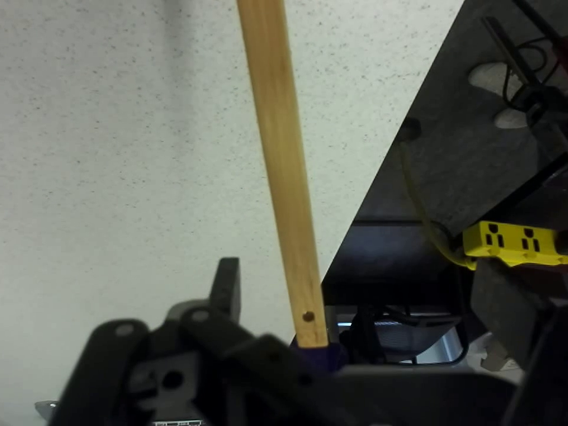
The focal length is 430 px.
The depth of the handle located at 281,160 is 14.0 centimetres.
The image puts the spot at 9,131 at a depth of 29.9 centimetres.
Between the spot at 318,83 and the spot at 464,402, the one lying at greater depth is the spot at 318,83.
